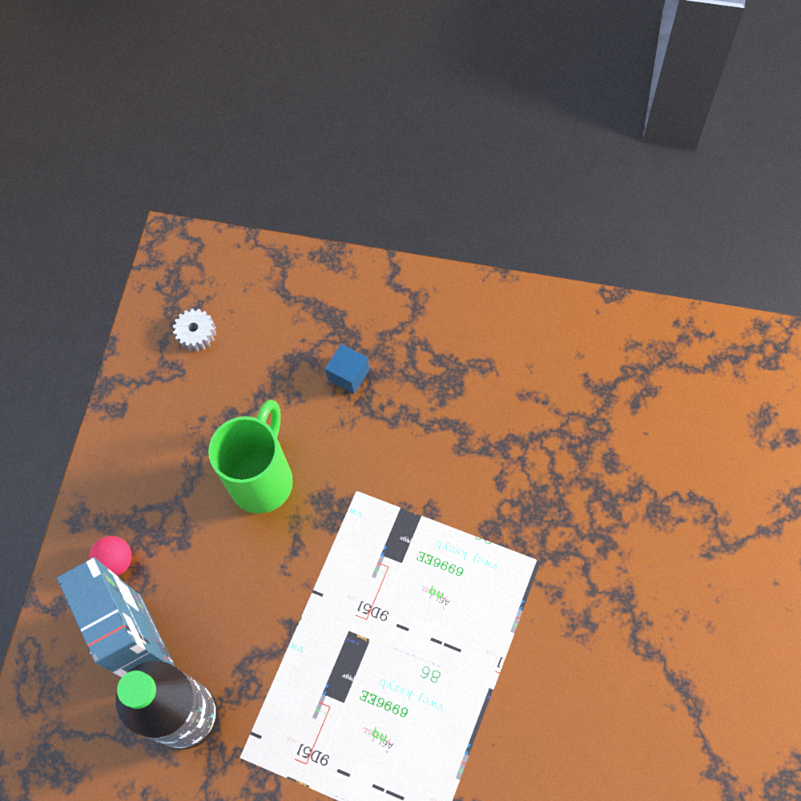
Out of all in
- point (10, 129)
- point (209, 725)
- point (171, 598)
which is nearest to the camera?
point (209, 725)

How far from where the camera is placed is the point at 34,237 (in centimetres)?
240.6

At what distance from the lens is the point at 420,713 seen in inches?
46.13

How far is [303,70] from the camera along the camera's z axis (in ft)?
8.290

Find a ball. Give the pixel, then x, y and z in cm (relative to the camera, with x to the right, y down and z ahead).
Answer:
(112, 553), at (-29.6, 15.8, 120.3)

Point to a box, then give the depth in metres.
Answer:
[111,618], 1.045 metres

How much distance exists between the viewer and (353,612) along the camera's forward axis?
1.211 metres

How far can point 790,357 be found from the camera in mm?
1293

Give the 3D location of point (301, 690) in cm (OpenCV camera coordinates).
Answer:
(-10.0, 29.3, 118.5)

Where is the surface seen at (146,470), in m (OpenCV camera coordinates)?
(-0.277, 0.077, 1.278)

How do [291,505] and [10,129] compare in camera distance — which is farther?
[10,129]

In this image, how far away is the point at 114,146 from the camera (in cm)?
247.8

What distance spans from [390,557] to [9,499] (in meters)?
1.213

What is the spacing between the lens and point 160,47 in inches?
101.02

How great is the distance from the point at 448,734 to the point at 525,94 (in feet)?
5.431

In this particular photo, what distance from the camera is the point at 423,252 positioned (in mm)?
2354

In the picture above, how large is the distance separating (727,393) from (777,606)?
0.236 meters

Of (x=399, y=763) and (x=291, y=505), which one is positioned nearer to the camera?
(x=399, y=763)

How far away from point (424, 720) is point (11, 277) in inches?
61.50
